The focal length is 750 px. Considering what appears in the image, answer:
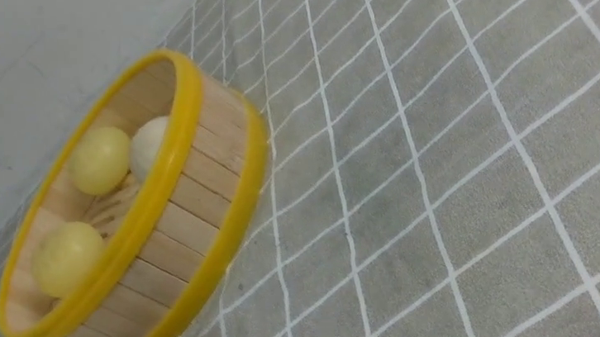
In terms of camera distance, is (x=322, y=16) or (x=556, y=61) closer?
(x=556, y=61)

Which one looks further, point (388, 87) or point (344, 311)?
point (388, 87)

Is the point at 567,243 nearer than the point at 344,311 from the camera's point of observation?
Yes

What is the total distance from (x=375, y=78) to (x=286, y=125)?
81 mm

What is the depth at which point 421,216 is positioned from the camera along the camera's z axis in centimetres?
33.5

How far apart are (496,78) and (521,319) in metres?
0.126

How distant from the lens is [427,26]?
415 mm

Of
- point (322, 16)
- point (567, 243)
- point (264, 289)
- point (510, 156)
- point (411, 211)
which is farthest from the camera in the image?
point (322, 16)

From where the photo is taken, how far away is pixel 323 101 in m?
0.465

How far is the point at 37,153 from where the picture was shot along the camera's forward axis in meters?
0.931

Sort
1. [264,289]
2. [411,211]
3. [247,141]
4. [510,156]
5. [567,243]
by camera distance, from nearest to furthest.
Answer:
[567,243], [510,156], [411,211], [264,289], [247,141]

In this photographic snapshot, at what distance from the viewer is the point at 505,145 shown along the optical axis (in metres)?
0.316

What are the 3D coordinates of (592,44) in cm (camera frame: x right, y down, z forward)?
(12.0, -5.1, 30.8)

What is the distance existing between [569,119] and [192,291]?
0.248m

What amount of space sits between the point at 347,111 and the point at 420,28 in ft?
0.200

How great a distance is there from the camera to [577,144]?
0.936ft

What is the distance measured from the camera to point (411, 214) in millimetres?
342

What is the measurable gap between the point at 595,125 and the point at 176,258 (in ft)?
0.829

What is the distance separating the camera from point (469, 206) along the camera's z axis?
0.314 metres

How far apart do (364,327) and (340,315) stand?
0.020 meters

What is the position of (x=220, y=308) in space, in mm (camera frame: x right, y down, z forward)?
(-46, 81, 433)

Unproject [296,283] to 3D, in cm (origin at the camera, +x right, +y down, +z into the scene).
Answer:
(-0.2, 6.0, 38.7)

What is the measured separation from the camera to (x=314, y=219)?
1.323ft
